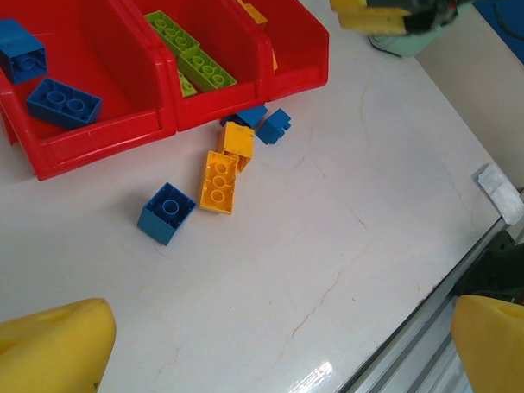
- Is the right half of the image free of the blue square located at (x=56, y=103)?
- yes
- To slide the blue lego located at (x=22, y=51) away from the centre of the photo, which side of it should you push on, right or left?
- right
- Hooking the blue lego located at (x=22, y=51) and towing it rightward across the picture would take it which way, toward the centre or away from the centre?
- toward the centre
